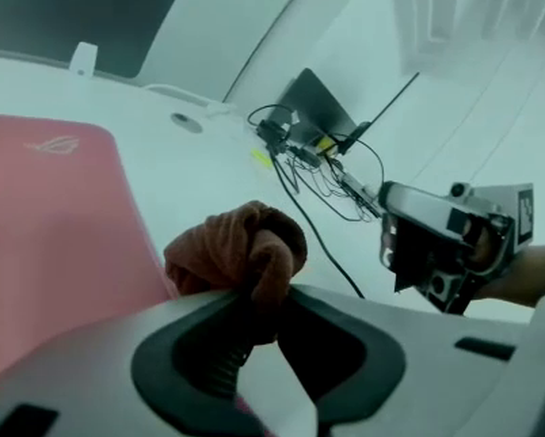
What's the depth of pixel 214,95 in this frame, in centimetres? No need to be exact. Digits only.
70
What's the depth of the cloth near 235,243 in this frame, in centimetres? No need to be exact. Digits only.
11
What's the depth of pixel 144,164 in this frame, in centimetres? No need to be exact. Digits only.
20
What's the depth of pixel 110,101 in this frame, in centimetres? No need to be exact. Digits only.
23
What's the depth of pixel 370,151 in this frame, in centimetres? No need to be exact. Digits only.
143
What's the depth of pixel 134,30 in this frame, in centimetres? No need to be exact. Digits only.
21
